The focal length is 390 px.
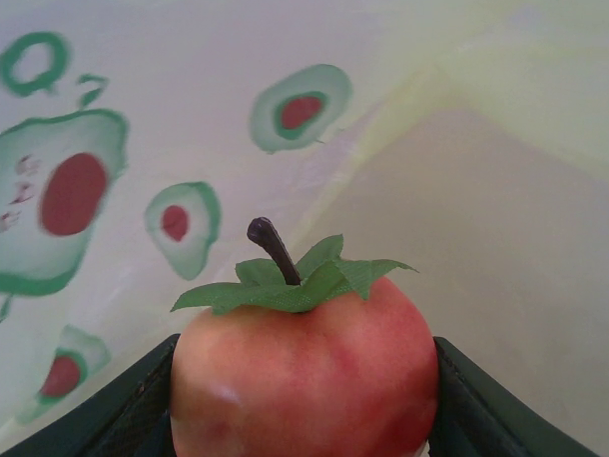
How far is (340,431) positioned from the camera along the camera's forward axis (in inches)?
2.86

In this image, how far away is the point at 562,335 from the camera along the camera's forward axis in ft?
0.497

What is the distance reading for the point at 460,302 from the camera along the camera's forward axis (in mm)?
169

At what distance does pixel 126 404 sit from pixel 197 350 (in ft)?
0.054

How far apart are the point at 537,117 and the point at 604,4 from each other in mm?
96

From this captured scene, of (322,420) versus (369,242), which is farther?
(369,242)

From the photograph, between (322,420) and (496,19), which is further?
(496,19)

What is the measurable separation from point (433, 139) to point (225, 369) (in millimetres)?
183

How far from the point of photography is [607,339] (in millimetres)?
147

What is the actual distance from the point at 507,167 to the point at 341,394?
0.545 ft

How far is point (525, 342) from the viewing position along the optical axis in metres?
0.154

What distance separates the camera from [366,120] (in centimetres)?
23.9

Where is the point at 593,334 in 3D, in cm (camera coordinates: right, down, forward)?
(11.0, 4.0, 14.9)

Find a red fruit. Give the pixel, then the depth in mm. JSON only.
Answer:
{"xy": [304, 358], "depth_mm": 77}

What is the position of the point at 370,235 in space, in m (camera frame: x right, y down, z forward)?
(0.033, 0.003, 0.199)

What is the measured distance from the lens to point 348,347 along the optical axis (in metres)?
0.079

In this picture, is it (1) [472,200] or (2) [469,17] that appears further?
(2) [469,17]

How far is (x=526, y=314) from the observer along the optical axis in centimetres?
15.9
